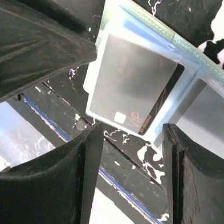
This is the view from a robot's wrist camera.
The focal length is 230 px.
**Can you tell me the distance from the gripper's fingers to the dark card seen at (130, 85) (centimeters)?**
About 3.7 centimeters.

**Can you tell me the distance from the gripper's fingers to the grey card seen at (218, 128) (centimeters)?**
About 5.7 centimeters.

